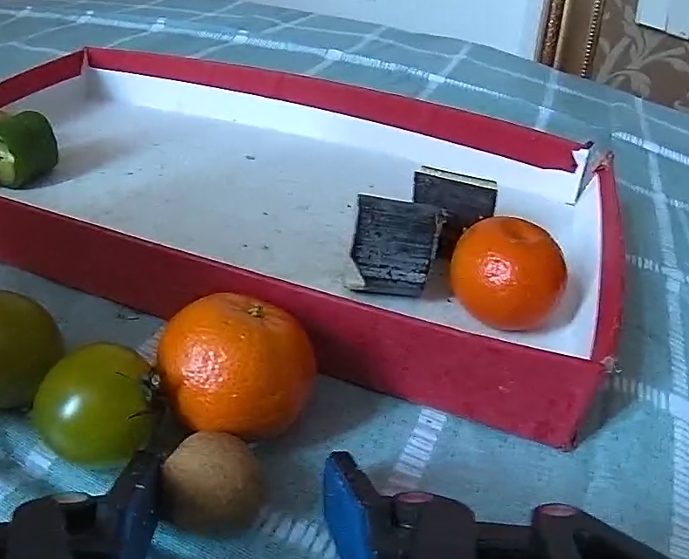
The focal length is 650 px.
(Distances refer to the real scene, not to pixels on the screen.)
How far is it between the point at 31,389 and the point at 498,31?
2.836ft

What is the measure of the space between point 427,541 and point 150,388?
0.319ft

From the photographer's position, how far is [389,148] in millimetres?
348

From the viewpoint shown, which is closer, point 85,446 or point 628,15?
point 85,446

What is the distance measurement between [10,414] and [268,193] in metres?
0.164

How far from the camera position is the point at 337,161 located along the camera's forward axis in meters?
0.335

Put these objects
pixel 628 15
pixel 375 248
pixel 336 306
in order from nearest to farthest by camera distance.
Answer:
pixel 336 306
pixel 375 248
pixel 628 15

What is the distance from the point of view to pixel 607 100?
1.818 feet

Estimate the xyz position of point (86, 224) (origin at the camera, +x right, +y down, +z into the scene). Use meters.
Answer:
(-0.083, -0.019, 0.200)

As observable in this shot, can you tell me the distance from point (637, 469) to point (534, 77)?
1.514 ft

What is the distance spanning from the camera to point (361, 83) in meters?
0.477

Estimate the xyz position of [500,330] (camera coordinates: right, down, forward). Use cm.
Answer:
(5.8, 1.8, 23.5)

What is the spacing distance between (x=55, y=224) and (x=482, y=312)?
0.496 feet

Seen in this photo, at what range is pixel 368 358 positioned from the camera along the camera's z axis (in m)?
0.193

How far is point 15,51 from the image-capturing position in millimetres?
482

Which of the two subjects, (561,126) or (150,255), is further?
(561,126)

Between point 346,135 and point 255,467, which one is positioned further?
point 346,135

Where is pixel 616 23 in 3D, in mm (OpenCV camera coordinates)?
(374, -341, 776)

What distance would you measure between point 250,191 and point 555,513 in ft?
0.774

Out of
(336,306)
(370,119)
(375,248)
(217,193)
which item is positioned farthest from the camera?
(370,119)

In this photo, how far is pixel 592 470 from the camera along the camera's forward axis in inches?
7.35

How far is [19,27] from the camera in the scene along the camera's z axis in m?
0.556

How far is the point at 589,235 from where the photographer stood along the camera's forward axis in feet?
0.974
